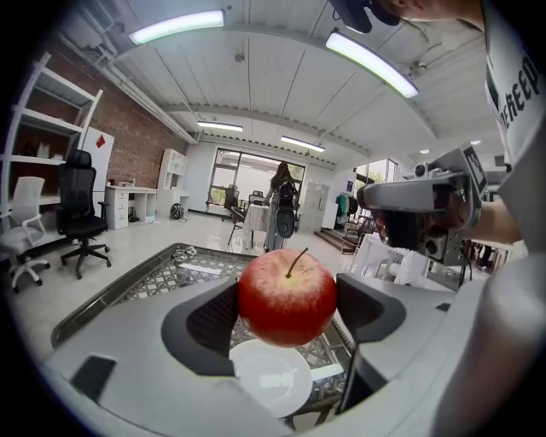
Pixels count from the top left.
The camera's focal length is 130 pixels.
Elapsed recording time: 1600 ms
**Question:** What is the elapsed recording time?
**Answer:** 1600 ms

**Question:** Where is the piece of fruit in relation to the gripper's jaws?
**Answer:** Between the two jaws

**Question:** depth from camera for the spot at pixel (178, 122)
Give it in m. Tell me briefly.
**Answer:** Roughly 2.38 m.

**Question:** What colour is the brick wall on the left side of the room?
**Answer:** The brick wall is reddish-brown.

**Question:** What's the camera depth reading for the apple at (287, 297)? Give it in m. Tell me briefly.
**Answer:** It's about 0.08 m away.

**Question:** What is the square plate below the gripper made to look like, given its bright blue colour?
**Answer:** The plate is actually round and white, not square and blue.

